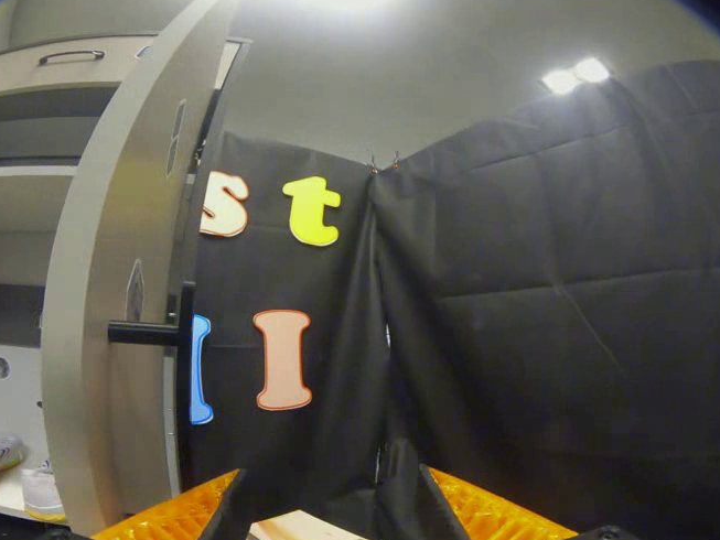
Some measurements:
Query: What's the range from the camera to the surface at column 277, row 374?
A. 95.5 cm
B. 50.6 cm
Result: A
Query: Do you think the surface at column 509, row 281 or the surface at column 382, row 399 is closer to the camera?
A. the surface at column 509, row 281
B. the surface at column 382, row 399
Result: A
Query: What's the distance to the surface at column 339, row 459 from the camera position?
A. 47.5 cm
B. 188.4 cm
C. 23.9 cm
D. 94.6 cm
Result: D
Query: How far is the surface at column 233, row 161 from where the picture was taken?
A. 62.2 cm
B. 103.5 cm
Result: B
